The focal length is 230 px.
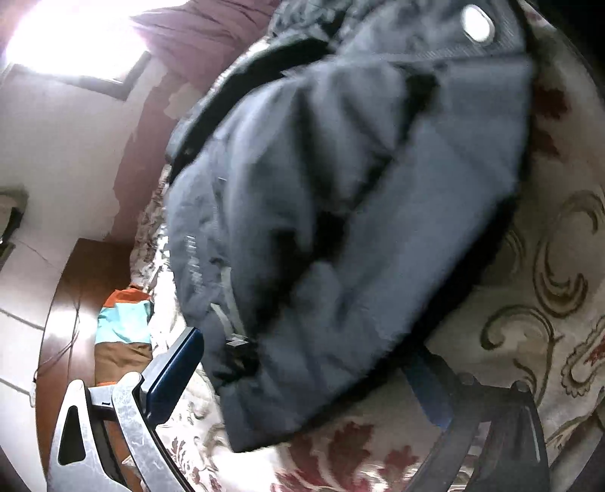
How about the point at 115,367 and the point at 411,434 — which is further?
the point at 115,367

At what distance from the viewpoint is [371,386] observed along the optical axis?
10.3 cm

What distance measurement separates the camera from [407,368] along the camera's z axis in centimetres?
8.5

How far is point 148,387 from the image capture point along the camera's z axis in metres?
0.065

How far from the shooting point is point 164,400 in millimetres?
68

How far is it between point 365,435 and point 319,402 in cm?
3.4

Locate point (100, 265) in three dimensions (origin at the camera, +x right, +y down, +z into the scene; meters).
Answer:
(-1.091, 0.016, 0.924)

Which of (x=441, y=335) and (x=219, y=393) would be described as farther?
(x=219, y=393)

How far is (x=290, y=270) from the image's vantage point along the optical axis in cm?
11.9

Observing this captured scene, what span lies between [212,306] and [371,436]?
0.125 m

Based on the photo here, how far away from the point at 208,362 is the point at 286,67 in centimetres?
32.1

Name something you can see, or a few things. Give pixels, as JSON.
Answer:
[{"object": "jacket", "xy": [340, 227]}, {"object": "wooden headboard", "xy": [75, 295]}]

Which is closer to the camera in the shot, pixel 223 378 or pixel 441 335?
pixel 441 335

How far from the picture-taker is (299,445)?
0.110m

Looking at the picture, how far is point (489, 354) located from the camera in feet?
0.261

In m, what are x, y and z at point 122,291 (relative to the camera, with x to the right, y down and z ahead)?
(-0.708, 0.118, 0.729)

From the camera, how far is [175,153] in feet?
0.922

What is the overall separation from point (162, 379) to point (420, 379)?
101 millimetres
